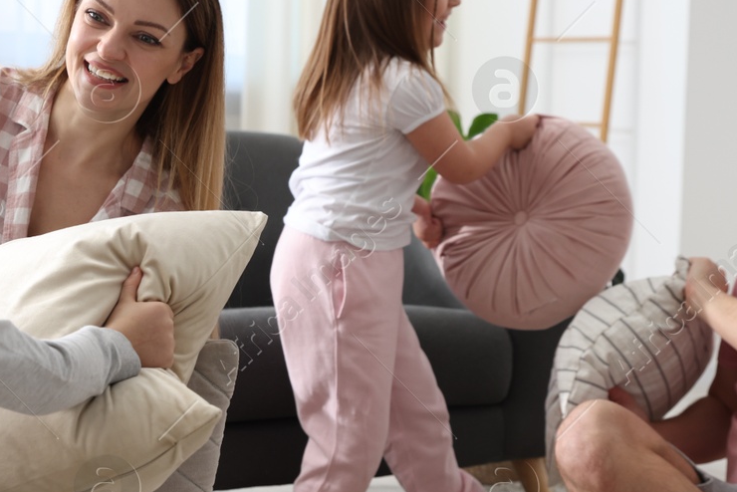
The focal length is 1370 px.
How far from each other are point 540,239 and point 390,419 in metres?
0.43

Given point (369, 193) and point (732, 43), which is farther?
point (732, 43)

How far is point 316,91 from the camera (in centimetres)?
230

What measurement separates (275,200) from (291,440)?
0.69 m

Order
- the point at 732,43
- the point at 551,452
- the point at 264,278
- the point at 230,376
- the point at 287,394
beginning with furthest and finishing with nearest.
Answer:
the point at 732,43
the point at 264,278
the point at 287,394
the point at 551,452
the point at 230,376

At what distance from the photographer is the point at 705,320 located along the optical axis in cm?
205

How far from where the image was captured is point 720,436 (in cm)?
215

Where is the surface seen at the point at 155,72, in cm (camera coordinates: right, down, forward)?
(-26, -22, 169)

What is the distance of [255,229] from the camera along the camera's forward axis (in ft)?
4.99

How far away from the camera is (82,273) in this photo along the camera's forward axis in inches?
53.6

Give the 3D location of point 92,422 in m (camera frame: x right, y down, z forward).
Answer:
(-0.27, 0.17, 1.30)

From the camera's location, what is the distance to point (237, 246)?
4.85 feet

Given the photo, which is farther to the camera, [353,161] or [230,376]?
[353,161]

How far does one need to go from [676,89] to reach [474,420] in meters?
2.00

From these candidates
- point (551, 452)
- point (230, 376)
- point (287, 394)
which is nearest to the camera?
point (230, 376)

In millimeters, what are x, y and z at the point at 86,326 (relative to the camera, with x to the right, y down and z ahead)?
(-275, 78, 1319)

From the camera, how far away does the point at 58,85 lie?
5.90 feet

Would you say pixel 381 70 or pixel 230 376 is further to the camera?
pixel 381 70

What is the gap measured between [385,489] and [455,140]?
1111mm

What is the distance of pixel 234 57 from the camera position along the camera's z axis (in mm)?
4542

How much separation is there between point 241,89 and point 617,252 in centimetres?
247

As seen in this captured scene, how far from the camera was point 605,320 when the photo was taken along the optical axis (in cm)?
205

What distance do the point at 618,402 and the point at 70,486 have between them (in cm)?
97
